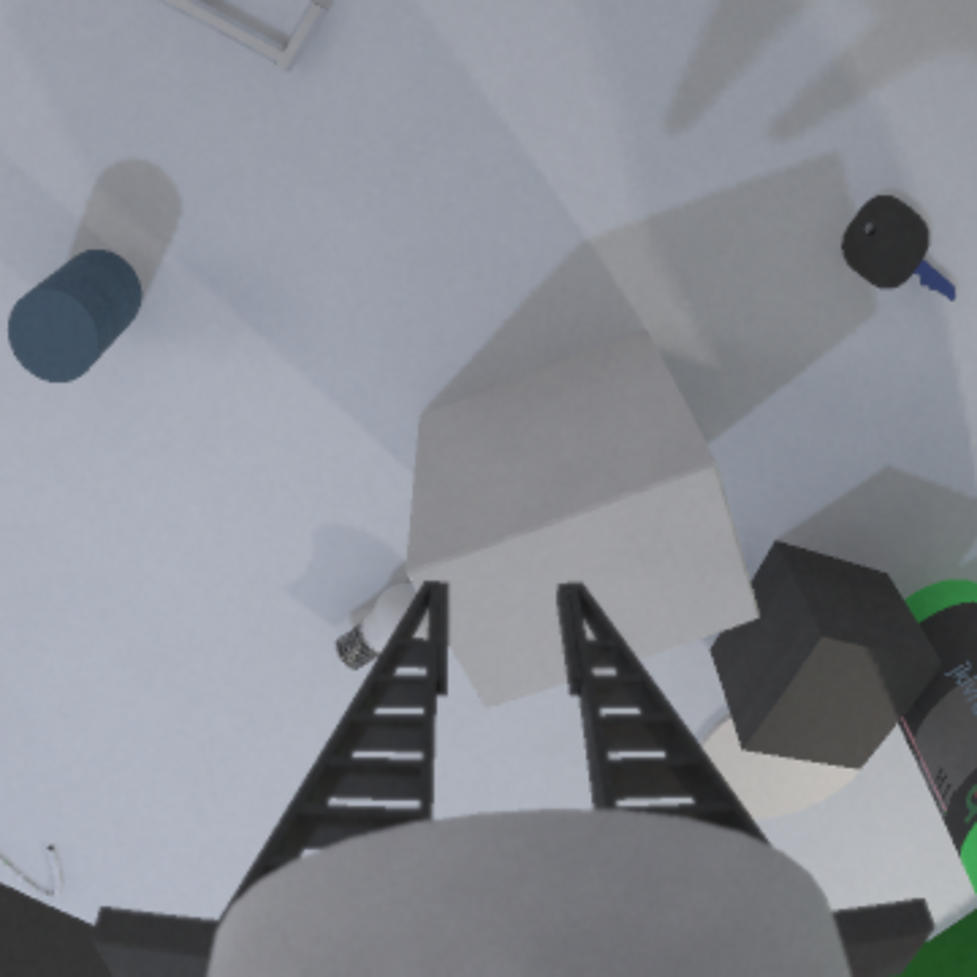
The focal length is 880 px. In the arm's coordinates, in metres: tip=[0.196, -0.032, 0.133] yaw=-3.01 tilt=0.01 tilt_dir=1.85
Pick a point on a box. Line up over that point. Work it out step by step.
Box: at (573, 508)
Where the gripper would land: (488, 373)
Offset right in the picture ≈ 0.017 m
Offset up in the picture ≈ 0.003 m
Picture right, in the arm's axes = (cos(yaw), sin(yaw)) = (cos(-3.01), sin(-3.01)) = (-0.991, -0.131)
Picture up, in the arm's axes = (-sin(yaw), cos(yaw)) = (0.131, -0.991)
Move = offset right × picture right + offset up × picture up = 0.017 × (-0.991, -0.131) + 0.003 × (0.131, -0.991) = (-0.016, -0.005) m
Target = tip + move = (0.196, -0.032) + (-0.016, -0.005) = (0.180, -0.037) m
Length of the move = √((-0.016)² + (-0.005)²) = 0.017 m
Lined up already (within 0.02 m)? 0.017 < 0.02, so yes
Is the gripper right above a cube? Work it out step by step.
Cube: at (820, 660)
Where the gripper would land: (488, 373)
Offset right in the picture ≈ 0.107 m
Offset up in the picture ≈ -0.072 m
Picture right, in the arm's axes = (cos(yaw), sin(yaw)) = (cos(-3.01), sin(-3.01)) = (-0.991, -0.131)
Picture up, in the arm's axes = (-sin(yaw), cos(yaw)) = (0.131, -0.991)
Move = offset right × picture right + offset up × picture up = 0.107 × (-0.991, -0.131) + (-0.072) × (0.131, -0.991) = (-0.115, 0.057) m
Target = tip + move = (0.196, -0.032) + (-0.115, 0.057) = (0.081, 0.025) m
Length of the move = √((-0.115)² + 0.057²) = 0.128 m
Lined up (within 0.02 m)? 0.128 ≥ 0.02, so no
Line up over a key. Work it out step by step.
Key: at (891, 245)
Where the gripper would land: (488, 373)
Offset right in the picture ≈ 0.124 m
Offset up in the picture ≈ 0.049 m
Picture right, in the arm's axes = (cos(yaw), sin(yaw)) = (cos(-3.01), sin(-3.01)) = (-0.991, -0.131)
Picture up, in the arm's axes = (-sin(yaw), cos(yaw)) = (0.131, -0.991)
Move = offset right × picture right + offset up × picture up = 0.124 × (-0.991, -0.131) + 0.049 × (0.131, -0.991) = (-0.116, -0.065) m
Target = tip + move = (0.196, -0.032) + (-0.116, -0.065) = (0.080, -0.097) m
Length of the move = √((-0.116)² + (-0.065)²) = 0.133 m
Lined up already (within 0.02 m)? 0.133 ≥ 0.02, so no
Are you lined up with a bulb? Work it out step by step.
Bulb: at (378, 628)
Where the gripper would land: (488, 373)
Offset right in the picture ≈ -0.036 m
Offset up in the picture ≈ -0.087 m
Picture right, in the arm's axes = (cos(yaw), sin(yaw)) = (cos(-3.01), sin(-3.01)) = (-0.991, -0.131)
Picture up, in the arm's axes = (-sin(yaw), cos(yaw)) = (0.131, -0.991)
Move = offset right × picture right + offset up × picture up = -0.036 × (-0.991, -0.131) + (-0.087) × (0.131, -0.991) = (0.024, 0.091) m
Target = tip + move = (0.196, -0.032) + (0.024, 0.091) = (0.220, 0.059) m
Length of the move = √(0.024² + 0.091²) = 0.094 m
Lined up (within 0.02 m)? 0.094 ≥ 0.02, so no
